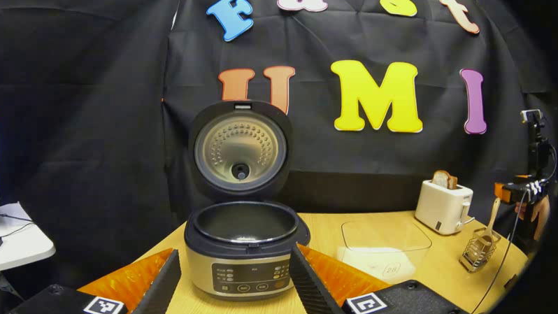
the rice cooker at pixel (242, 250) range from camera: 26.8 centimeters.
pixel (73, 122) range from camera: 54.4 centimeters.
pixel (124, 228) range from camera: 71.8 centimeters.
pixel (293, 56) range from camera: 77.7 centimeters.
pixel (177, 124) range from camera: 85.4 centimeters.
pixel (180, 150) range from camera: 86.8 centimeters.
